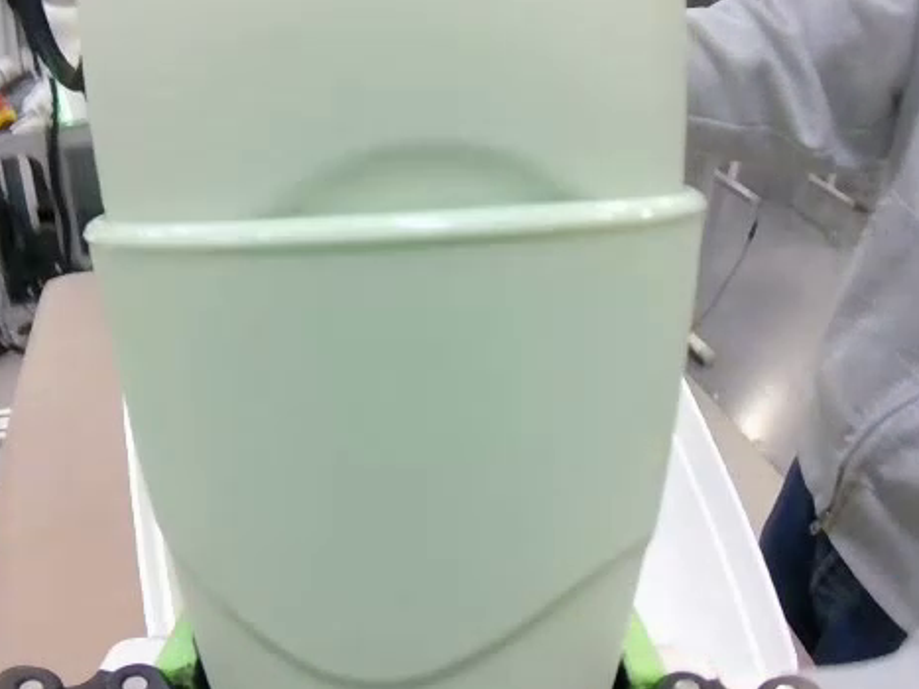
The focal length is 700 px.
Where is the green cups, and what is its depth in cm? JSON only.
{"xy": [392, 337], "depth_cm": 5.6}
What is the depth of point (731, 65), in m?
0.432
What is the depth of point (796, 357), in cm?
238.7
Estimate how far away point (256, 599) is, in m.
0.071
